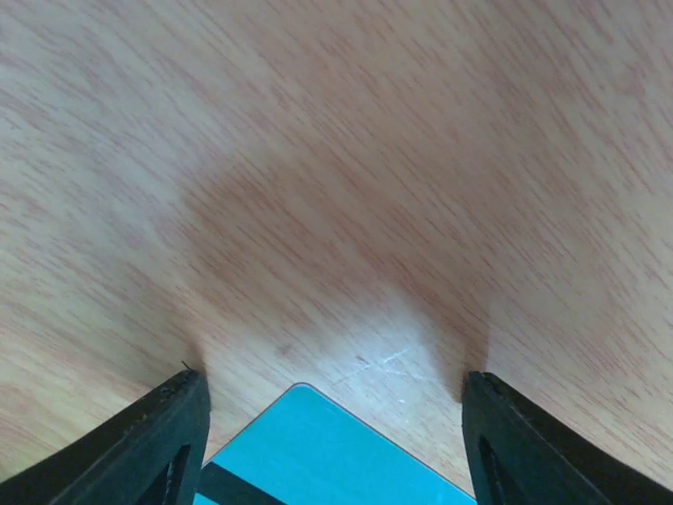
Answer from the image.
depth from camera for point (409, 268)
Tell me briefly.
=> It's 8.3cm away.
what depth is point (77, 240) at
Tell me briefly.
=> About 8.0cm.
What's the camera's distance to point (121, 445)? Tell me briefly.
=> I'd estimate 6.3cm.
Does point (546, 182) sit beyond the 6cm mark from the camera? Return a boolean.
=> True
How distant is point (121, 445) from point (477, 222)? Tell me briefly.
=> roughly 7.2cm
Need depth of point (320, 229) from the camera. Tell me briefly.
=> It's 8.0cm away.
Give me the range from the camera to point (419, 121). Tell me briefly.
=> Its depth is about 7.2cm.
